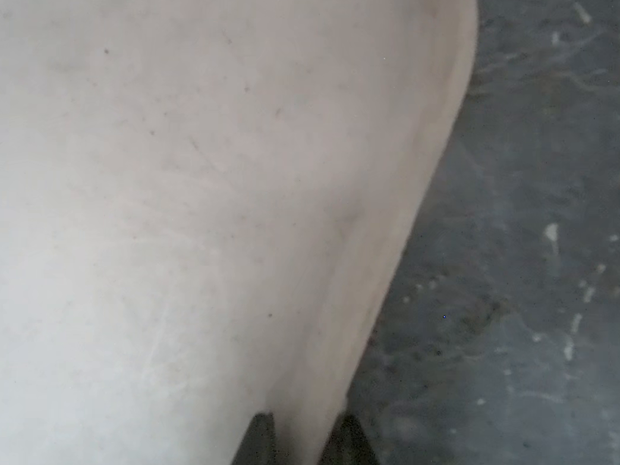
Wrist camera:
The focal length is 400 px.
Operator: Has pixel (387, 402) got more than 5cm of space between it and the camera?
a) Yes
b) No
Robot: a)
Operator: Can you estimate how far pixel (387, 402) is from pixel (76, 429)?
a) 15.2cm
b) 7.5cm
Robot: b)
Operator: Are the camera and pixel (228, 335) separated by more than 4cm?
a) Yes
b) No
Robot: a)
